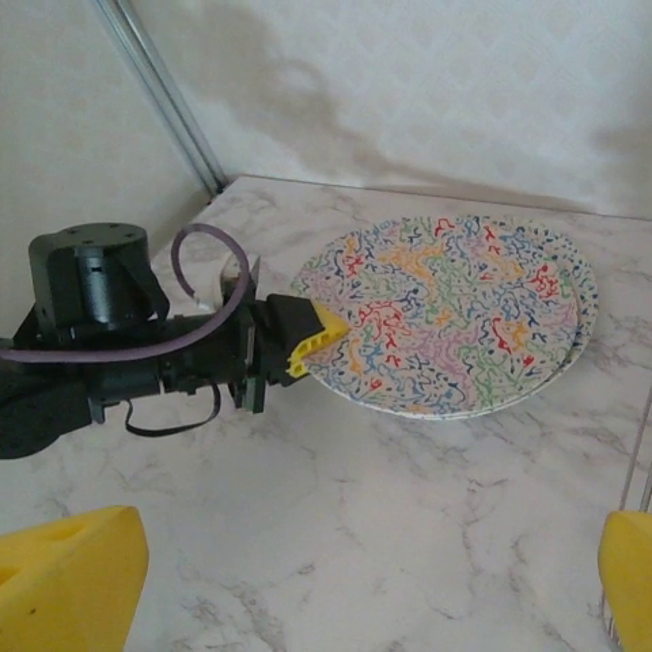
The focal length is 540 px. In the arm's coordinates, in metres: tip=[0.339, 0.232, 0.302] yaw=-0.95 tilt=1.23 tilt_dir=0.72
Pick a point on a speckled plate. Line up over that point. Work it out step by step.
Speckled plate: at (458, 309)
Going straight down, the gripper lands: below the picture
Error right in the picture: about 0.010 m
Error up in the picture: about 0.321 m
Picture right, in the arm's axes = (cos(yaw), sin(yaw)) = (cos(-0.95), sin(-0.95)) = (0.582, -0.813)
Picture up, in the arm's axes = (-sin(yaw), cos(yaw)) = (0.813, 0.582)
Move = error right * picture right + error up * picture up = 0.010 * (0.582, -0.813) + 0.321 * (0.813, 0.582) = (0.267, 0.179) m
New position = tip + move = (0.339, 0.232) + (0.267, 0.179) = (0.606, 0.411) m
Distance to move = sqrt(0.267^2 + 0.179^2) = 0.321 m
Lined up to begin with (within 0.02 m)? 0.321 >= 0.02, so no
